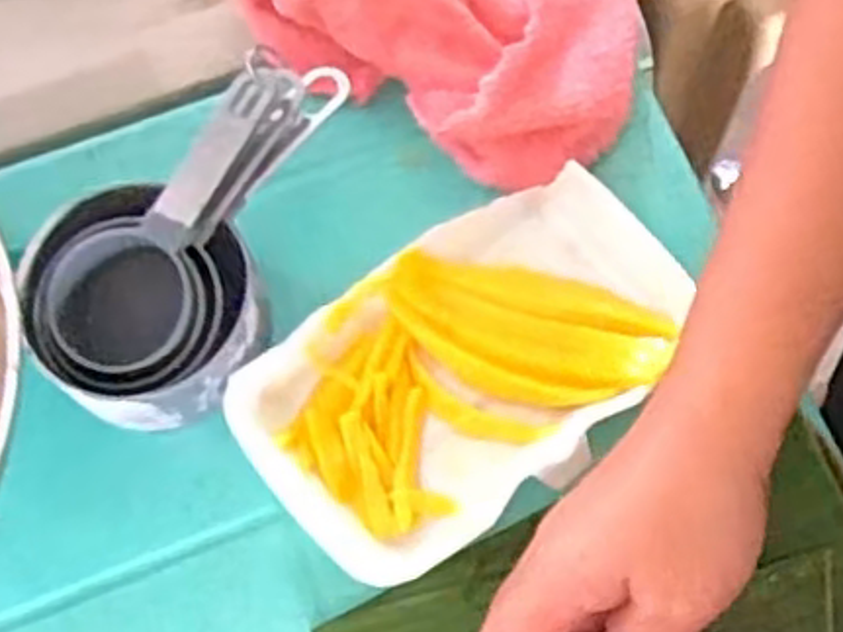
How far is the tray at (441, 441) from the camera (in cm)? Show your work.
Edges: (285, 511), (651, 232)
Real span: about 18.7 cm
Apparent span = sqrt((651 - 285)^2 + (511 - 232)^2) = 460 px
Focal length: about 1180 px
Distance = focal length * real span / apparent span = 1180 * 18.7 / 460 = 48.0 cm
